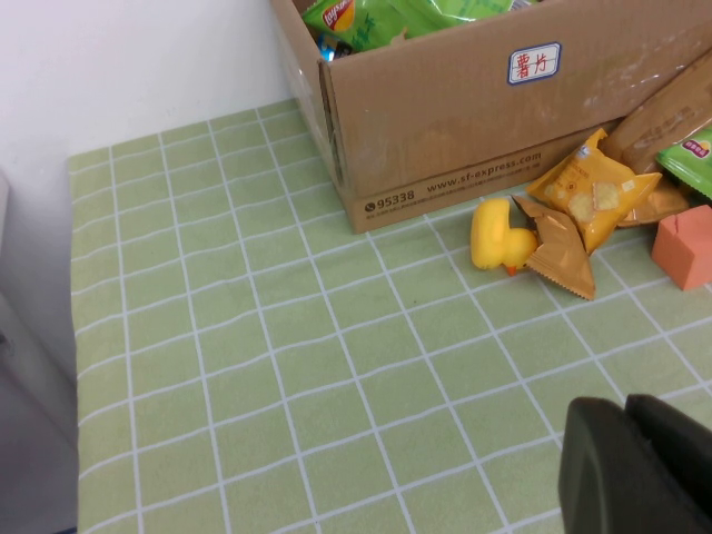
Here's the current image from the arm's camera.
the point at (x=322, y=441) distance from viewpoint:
40.9 centimetres.
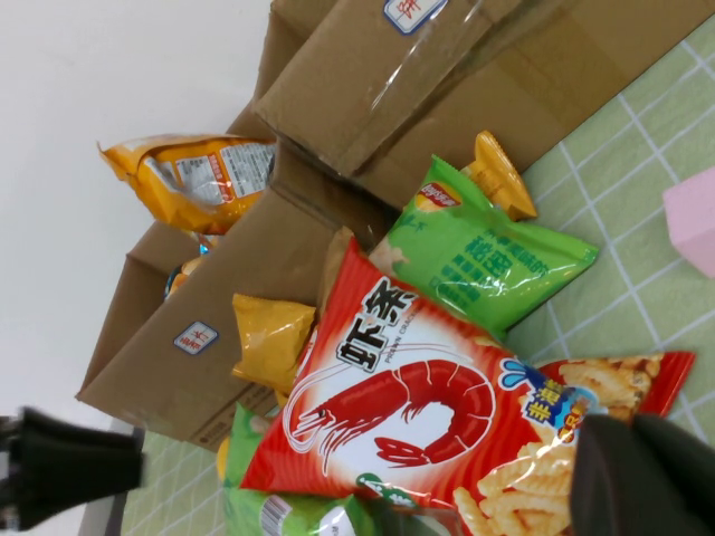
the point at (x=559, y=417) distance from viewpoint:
31.2 centimetres.
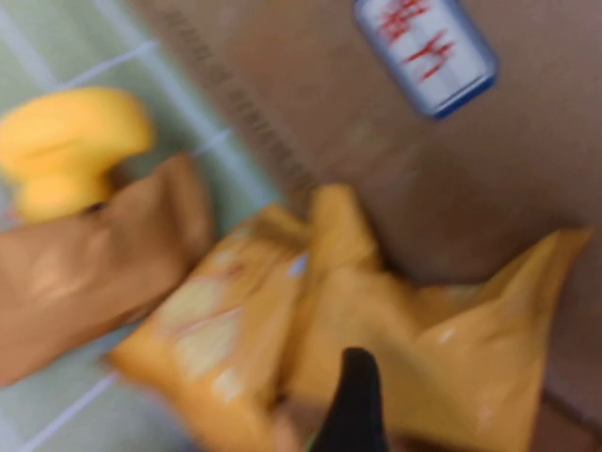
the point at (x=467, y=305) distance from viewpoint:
16.1 centimetres.
